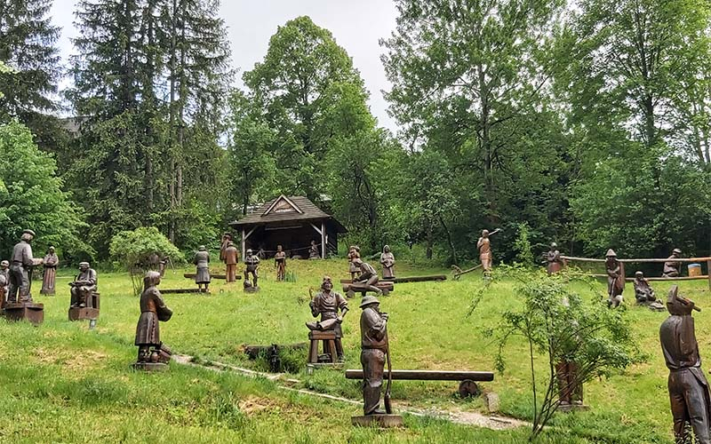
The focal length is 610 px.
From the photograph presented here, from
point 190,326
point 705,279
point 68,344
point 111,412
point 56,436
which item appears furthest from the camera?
point 705,279

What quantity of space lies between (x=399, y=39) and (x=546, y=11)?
319 inches

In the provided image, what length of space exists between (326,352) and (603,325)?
616cm

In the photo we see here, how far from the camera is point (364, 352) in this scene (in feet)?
26.3

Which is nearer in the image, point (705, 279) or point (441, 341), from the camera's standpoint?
point (441, 341)

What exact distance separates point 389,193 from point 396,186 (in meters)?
2.50

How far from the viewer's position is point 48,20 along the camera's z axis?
1361 inches

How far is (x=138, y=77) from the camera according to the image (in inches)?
1420

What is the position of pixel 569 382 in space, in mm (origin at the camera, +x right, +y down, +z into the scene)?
(2950, 2214, 8422)

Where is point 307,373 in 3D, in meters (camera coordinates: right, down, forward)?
(-0.92, 2.87, 11.56)

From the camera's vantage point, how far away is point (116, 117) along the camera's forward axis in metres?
34.4

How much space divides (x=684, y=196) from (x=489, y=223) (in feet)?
33.0

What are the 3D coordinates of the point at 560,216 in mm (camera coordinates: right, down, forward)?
(11373, -321, 33875)

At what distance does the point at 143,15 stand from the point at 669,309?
118ft

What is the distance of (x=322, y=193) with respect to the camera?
44.2 m

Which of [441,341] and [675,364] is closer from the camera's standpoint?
[675,364]

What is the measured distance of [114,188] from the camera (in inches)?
1368

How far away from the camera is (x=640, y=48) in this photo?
29000 mm

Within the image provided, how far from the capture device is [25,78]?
3369 cm

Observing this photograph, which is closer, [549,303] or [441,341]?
[549,303]

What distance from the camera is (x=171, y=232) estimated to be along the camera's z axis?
115 ft

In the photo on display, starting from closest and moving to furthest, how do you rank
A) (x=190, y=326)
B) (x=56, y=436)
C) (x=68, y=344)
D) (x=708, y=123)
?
(x=56, y=436) < (x=68, y=344) < (x=190, y=326) < (x=708, y=123)

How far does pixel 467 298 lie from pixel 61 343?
1086 cm
